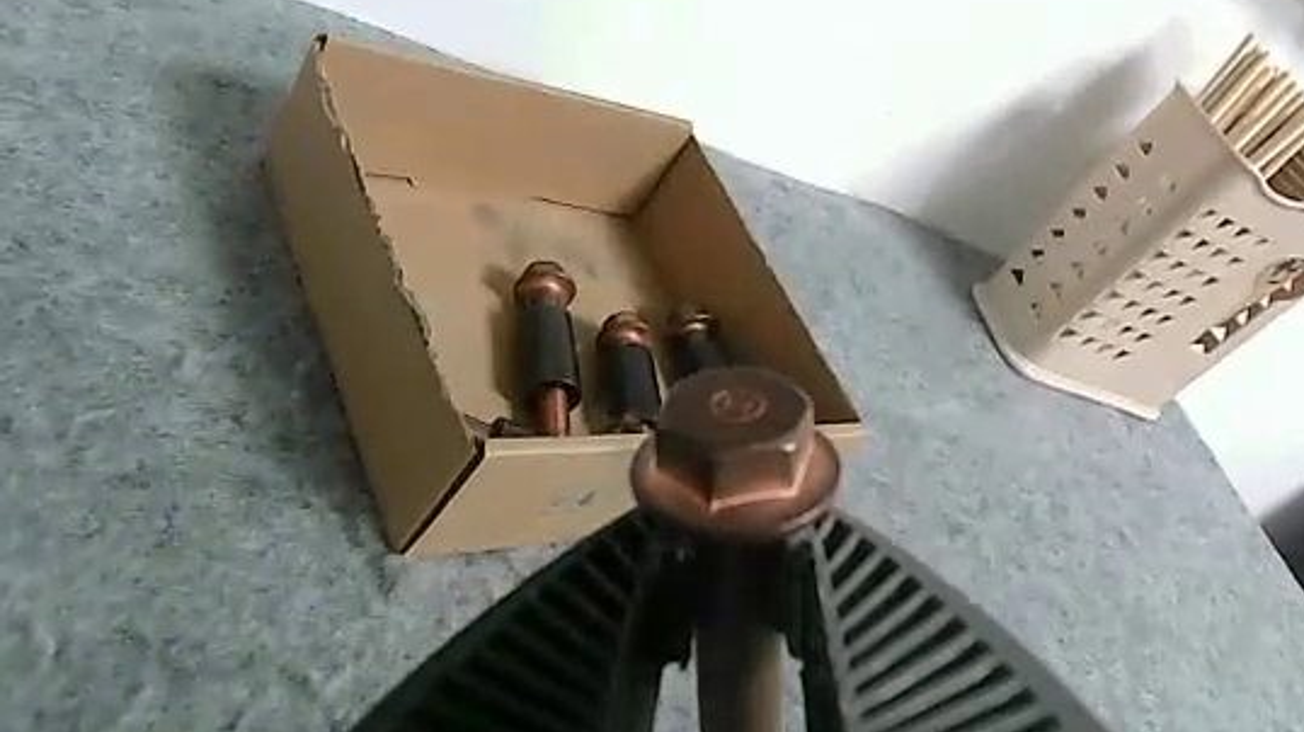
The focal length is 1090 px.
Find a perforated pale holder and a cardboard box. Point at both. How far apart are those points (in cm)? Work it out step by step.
Perforated pale holder: at (1176, 248), depth: about 58.6 cm
Cardboard box: at (427, 175), depth: about 39.5 cm
Gap in the image plane: about 34.0 cm
Depth gap = 58.6 - 39.5 = 19.1 cm
Straight-line distance = sqrt(gap in the image plane^2 + depth gap^2) = sqrt(34.0^2 + 19.1^2) = 39.0 cm
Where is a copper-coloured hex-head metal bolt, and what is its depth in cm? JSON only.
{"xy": [735, 466], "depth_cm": 10.3}
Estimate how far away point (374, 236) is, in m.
0.298
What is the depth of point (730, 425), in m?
0.105
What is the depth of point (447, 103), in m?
0.372
